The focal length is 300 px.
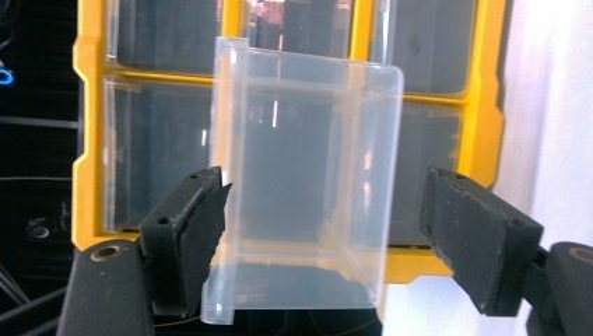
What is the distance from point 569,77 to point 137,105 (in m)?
0.287

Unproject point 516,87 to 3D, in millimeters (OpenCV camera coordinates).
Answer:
(161, -59, 220)

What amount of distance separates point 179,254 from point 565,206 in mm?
216

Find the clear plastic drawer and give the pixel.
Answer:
(301, 189)

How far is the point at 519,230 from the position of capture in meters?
0.067

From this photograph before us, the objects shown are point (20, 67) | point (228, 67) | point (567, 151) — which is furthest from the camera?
point (20, 67)

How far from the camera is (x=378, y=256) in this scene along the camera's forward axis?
0.144 meters

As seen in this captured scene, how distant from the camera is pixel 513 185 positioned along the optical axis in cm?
21.7

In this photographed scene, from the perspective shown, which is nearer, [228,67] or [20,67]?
[228,67]

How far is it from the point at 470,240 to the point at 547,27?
20.1 centimetres

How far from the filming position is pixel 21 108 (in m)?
1.637

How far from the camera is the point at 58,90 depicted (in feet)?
5.390

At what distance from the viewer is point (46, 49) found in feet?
5.290

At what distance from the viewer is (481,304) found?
75 millimetres

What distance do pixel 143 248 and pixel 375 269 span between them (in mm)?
110

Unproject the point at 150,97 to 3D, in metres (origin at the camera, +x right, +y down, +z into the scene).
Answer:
(-0.109, -0.053, 0.226)

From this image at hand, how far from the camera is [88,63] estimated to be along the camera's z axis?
0.210 m

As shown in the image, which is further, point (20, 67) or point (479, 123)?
point (20, 67)
